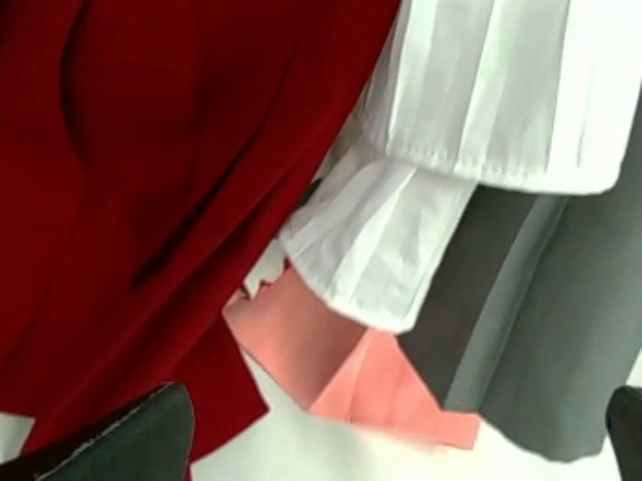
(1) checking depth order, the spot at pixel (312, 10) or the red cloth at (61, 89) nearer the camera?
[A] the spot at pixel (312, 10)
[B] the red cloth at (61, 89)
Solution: A
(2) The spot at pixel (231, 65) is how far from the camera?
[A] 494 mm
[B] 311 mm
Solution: B
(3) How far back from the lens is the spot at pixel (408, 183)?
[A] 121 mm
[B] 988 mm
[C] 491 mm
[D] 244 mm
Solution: D
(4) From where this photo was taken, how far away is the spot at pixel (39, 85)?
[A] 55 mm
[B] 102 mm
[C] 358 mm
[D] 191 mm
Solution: C
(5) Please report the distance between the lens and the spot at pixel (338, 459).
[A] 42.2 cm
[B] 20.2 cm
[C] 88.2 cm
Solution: A
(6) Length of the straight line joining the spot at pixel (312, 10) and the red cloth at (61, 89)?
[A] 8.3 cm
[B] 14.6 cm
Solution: B
